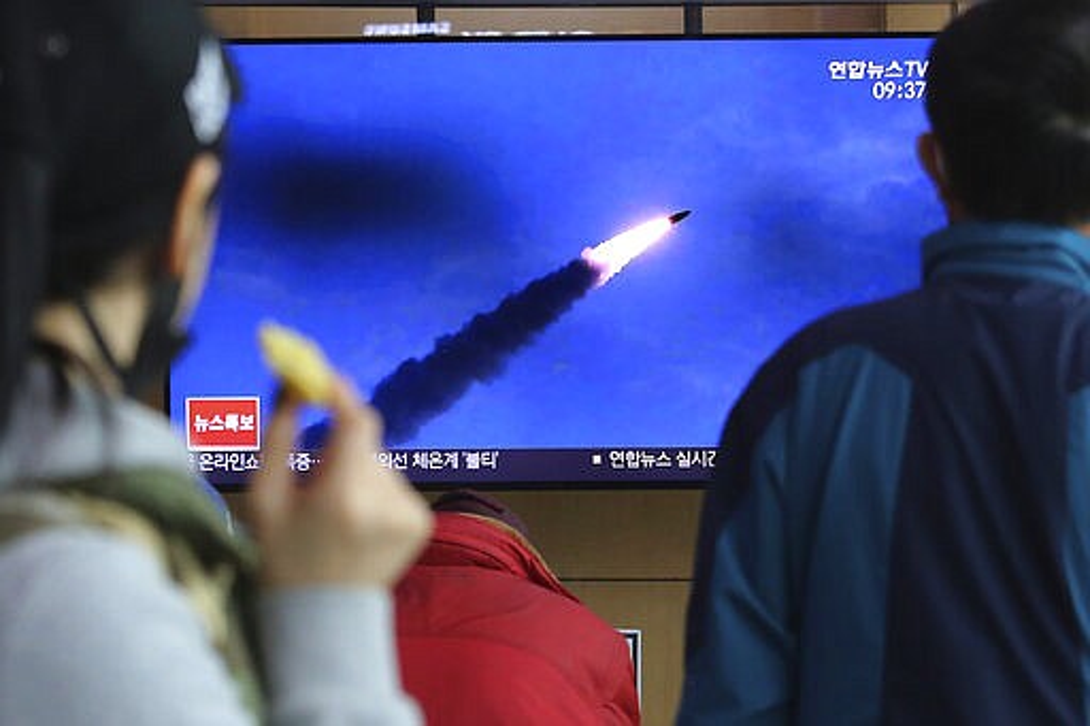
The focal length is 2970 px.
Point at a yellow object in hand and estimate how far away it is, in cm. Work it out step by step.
Position in the image: (296, 363)
Endpoints: (260, 324), (328, 399)
Apparent size = √((328 - 260)² + (399 - 324)²) = 101 px
Real size ≈ 7.4 cm
Distance = focal length × real size / apparent size = 2970 × 7.4 / 101 = 217.6 cm
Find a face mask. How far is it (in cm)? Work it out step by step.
Position in the image: (150, 343)
Endpoints: (124, 390), (175, 279)
Apparent size = √((175 - 124)² + (390 - 279)²) = 122 px
Real size ≈ 9.1 cm
Distance = focal length × real size / apparent size = 2970 × 9.1 / 122 = 221.5 cm
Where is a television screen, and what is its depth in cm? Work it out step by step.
Position in the image: (548, 241)
Endpoints: (196, 311), (918, 171)
Apparent size = √((918 - 196)² + (311 - 171)²) = 735 px
Real size ≈ 119.5 cm
Distance = focal length × real size / apparent size = 2970 × 119.5 / 735 = 482.9 cm
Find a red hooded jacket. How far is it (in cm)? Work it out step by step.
Position in the image: (505, 637)
Endpoints: (409, 571), (637, 722)
Apparent size = √((637 - 409)² + (722 - 571)²) = 273 px
Real size ≈ 33.5 cm
Distance = focal length × real size / apparent size = 2970 × 33.5 / 273 = 364.5 cm
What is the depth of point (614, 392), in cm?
483.7
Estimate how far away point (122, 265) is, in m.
2.18
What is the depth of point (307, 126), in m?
4.84
